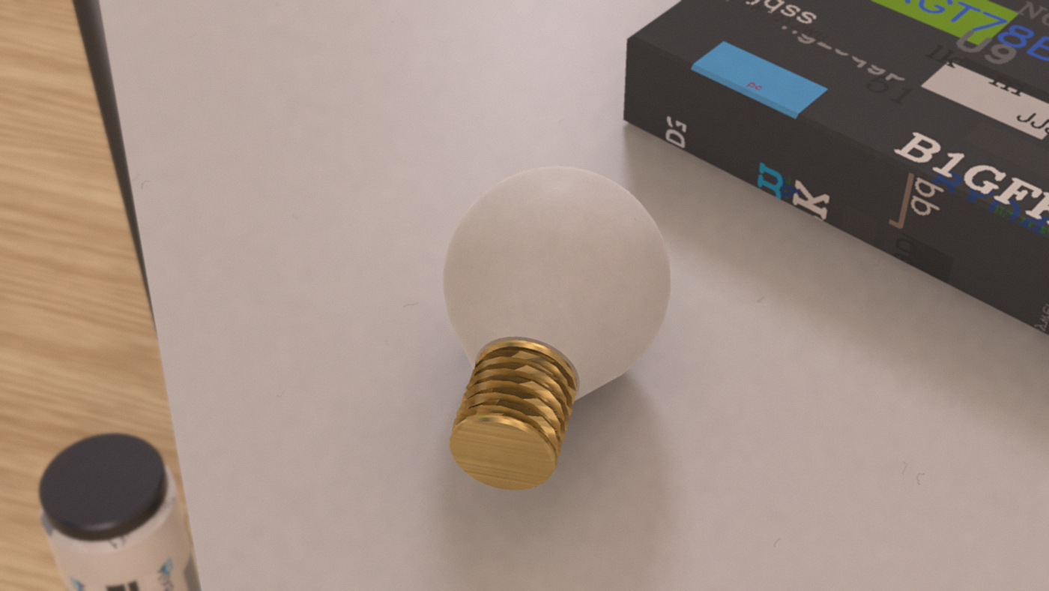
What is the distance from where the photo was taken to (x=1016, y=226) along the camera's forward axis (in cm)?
26.3

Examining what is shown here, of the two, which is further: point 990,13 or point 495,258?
point 990,13

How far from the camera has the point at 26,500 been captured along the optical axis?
1039mm

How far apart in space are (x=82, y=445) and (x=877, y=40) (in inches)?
28.00

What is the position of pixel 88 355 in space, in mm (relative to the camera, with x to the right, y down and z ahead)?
(-324, 45, 1136)

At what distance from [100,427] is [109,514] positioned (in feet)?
0.725

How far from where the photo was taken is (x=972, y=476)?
0.250m

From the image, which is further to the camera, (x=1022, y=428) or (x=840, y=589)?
(x=1022, y=428)

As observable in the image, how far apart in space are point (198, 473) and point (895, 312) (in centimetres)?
12.6

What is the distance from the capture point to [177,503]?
91.5cm

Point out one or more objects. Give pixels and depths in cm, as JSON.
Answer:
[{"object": "bulb", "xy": [546, 312], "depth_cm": 23.6}]

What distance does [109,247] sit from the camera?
122.2 centimetres

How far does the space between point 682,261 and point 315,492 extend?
0.084 metres

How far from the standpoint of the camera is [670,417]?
0.851ft

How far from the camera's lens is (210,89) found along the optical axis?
32.7cm

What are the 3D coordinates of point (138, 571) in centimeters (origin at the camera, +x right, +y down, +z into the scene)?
(-22.7, 16.2, 90.1)

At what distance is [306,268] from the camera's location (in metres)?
0.287

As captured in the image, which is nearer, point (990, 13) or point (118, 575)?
point (990, 13)
